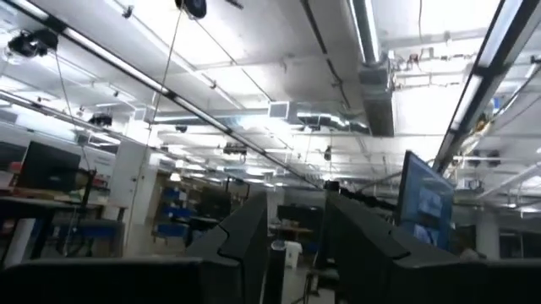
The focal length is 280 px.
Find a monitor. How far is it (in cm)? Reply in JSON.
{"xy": [49, 169], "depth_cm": 271.7}
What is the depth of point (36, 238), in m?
3.012
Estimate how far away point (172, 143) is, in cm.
602.4
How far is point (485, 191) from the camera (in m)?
5.076
